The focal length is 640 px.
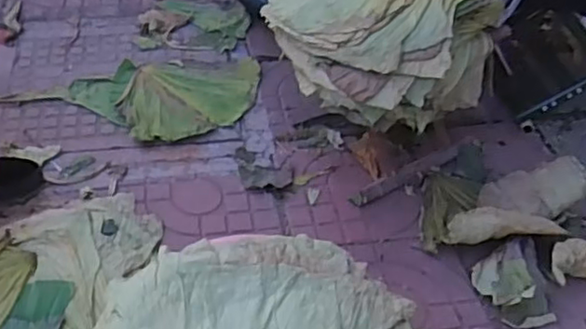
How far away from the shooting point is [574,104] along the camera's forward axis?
1527mm

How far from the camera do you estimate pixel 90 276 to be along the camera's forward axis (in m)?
1.02

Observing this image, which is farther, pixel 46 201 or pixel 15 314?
pixel 46 201

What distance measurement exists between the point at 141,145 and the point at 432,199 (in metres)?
0.63

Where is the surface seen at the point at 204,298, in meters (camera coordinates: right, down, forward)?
(-0.116, 0.175, 0.827)

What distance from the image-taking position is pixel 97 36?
1.70 metres

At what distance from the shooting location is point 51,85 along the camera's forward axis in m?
1.54

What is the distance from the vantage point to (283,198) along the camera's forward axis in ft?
4.20

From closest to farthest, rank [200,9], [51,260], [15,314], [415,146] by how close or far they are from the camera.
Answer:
[15,314], [51,260], [415,146], [200,9]

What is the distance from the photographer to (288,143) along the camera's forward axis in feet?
4.60

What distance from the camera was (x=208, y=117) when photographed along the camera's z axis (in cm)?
146.2

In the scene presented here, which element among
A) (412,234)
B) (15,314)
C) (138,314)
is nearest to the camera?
(138,314)

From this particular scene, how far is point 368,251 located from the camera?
1183 mm

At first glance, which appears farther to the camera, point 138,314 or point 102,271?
point 102,271

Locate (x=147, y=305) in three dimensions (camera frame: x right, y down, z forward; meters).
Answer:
(-0.188, 0.182, 0.818)

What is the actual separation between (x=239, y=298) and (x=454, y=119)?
0.87 meters

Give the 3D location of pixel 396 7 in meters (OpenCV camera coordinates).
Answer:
(0.176, -0.267, 1.093)

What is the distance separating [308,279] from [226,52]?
3.107ft

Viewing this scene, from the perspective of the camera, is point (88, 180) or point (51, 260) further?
point (88, 180)

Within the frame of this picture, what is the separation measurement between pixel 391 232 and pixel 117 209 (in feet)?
1.73

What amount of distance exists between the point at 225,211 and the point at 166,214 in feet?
0.38

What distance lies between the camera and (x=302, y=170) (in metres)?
1.34

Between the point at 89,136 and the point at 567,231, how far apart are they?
3.277ft
